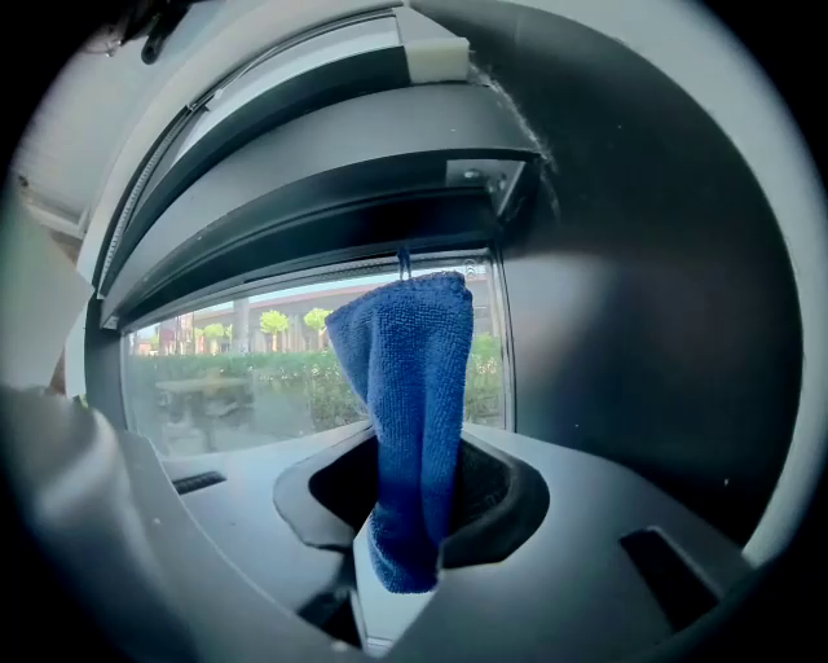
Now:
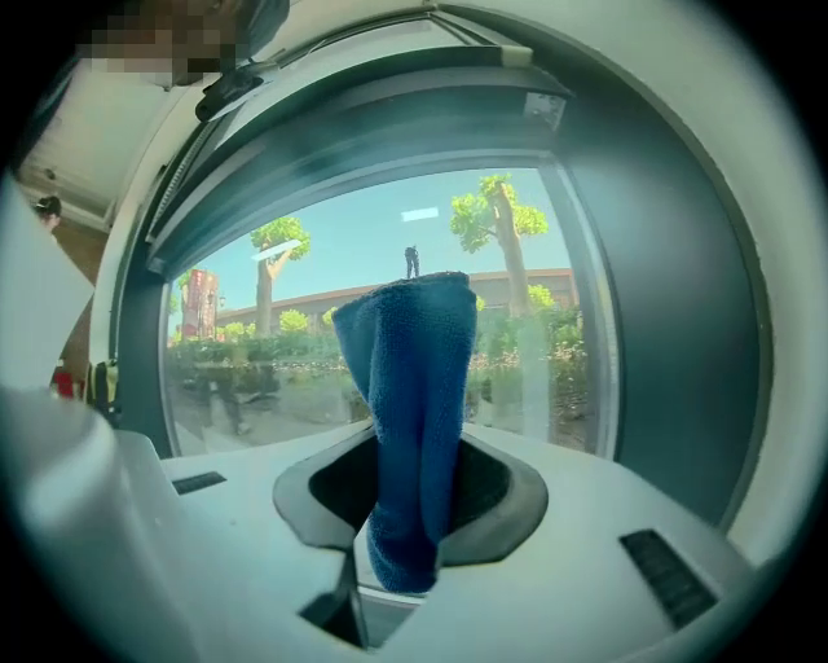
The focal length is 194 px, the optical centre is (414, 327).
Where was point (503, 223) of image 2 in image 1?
hidden
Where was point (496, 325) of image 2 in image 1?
hidden
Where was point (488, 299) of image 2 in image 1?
hidden
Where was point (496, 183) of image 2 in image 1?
hidden
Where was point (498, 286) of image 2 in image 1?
hidden
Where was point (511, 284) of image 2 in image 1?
hidden
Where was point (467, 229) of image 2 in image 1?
hidden
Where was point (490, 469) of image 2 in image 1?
on the gripper
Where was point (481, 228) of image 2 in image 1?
hidden
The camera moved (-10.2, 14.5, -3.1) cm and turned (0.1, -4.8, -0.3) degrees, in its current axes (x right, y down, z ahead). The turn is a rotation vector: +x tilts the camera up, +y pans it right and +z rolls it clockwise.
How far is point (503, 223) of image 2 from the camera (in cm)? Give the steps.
In image 1: hidden, so can't triangulate
Estimated depth ~ 18.7 cm
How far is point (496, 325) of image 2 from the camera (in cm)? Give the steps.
In image 1: hidden, so can't triangulate
Estimated depth ~ 19.2 cm
